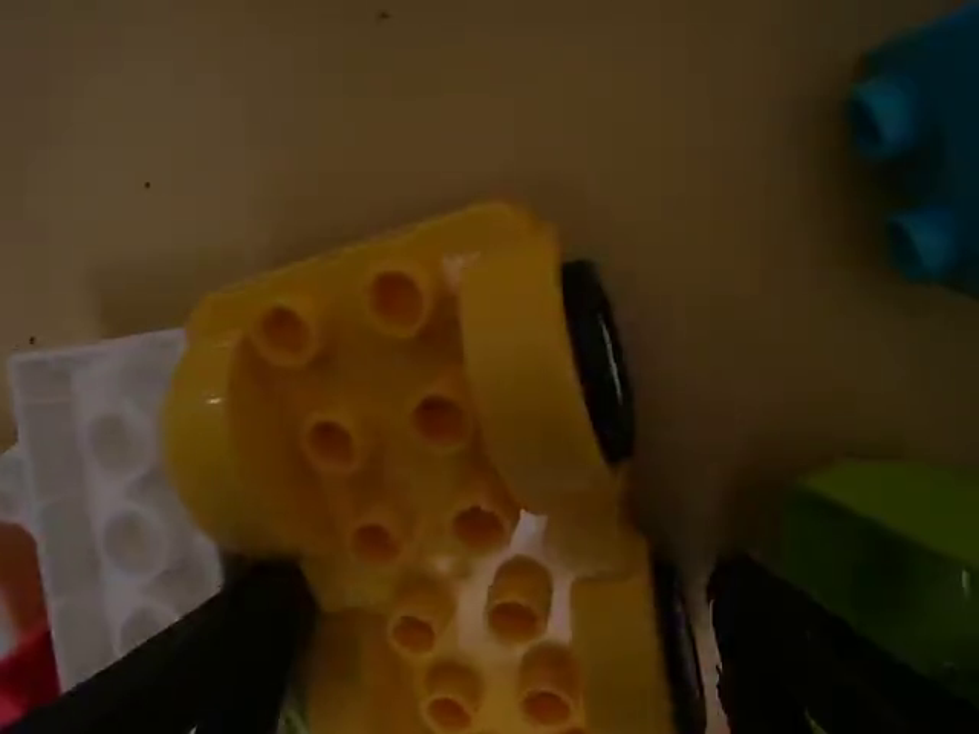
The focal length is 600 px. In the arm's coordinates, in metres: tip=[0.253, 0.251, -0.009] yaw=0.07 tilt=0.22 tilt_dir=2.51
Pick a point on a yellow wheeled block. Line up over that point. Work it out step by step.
Yellow wheeled block: at (378, 424)
Going straight down, the gripper lands at: (505, 589)
Gap right in the picture: about -0.016 m
Gap up in the picture: about 0.030 m
Picture right, in the arm's axes = (cos(yaw), sin(yaw)) = (cos(0.07), sin(0.07)) = (0.998, 0.070)
Picture up, in the arm's axes = (-sin(yaw), cos(yaw)) = (-0.070, 0.998)
Move = gap right * picture right + gap up * picture up = -0.016 * (0.998, 0.070) + 0.030 * (-0.070, 0.998) = (-0.018, 0.029) m
Target = tip + move = (0.253, 0.251) + (-0.018, 0.029) = (0.235, 0.280) m
Length of the move = sqrt((-0.018)^2 + 0.029^2) = 0.034 m
Lined up to begin with (within 0.02 m)? 0.034 >= 0.02, so no
